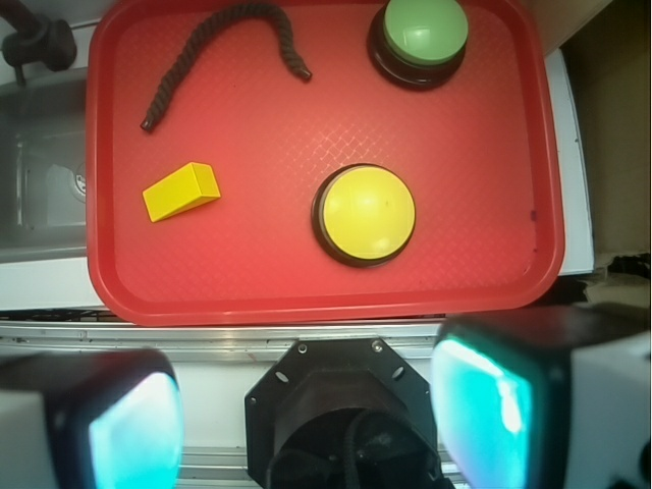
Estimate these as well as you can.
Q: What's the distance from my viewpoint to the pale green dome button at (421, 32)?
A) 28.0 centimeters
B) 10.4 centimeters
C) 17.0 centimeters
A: A
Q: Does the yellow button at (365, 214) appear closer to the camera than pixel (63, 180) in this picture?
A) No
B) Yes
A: B
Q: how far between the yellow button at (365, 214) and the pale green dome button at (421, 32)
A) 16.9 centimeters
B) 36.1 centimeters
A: A
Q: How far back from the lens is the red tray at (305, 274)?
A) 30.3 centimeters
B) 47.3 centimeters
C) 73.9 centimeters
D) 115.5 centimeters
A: A
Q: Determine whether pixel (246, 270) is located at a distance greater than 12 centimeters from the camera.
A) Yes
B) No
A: A
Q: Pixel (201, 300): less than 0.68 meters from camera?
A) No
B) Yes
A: B
